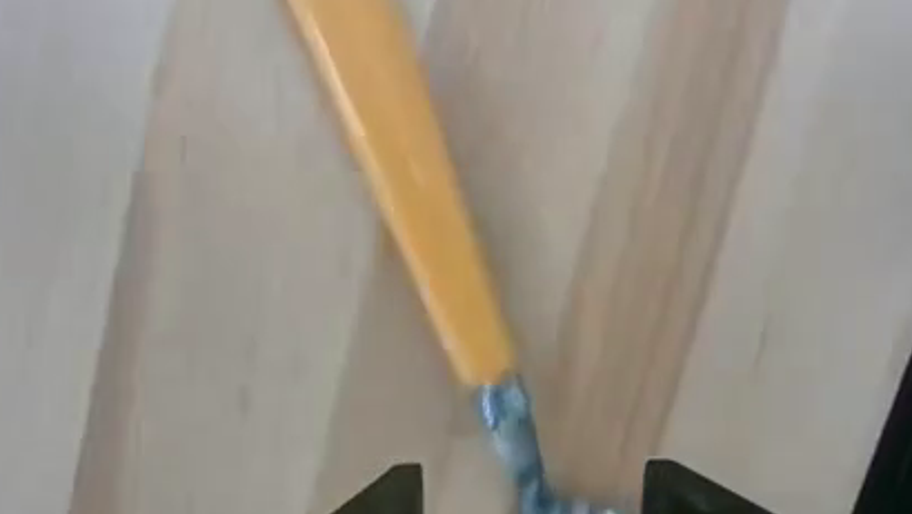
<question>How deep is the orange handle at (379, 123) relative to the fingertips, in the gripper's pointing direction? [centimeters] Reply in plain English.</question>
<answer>About 4.6 cm, forward only.</answer>
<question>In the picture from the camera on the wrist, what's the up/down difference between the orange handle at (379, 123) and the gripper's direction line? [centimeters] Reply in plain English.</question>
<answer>It's 5.2 cm up.</answer>
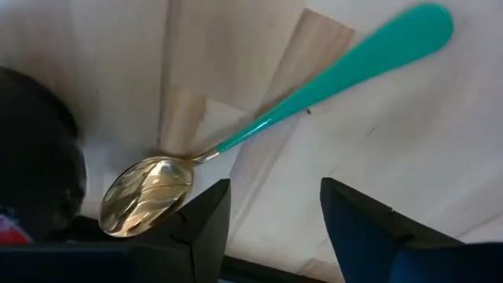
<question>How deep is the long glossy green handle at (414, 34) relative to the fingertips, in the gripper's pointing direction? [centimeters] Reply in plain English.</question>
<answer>About 0.9 cm, forward only.</answer>
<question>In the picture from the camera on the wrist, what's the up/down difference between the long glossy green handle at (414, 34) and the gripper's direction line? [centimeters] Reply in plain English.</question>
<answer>It's 6.2 cm up.</answer>
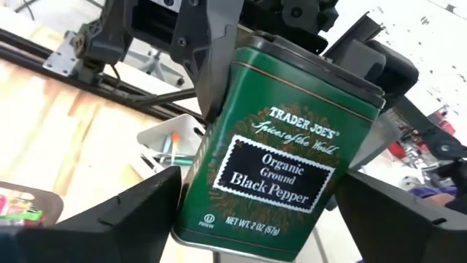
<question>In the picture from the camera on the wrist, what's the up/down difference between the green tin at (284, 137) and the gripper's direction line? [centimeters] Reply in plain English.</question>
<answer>It's 2.5 cm up.</answer>
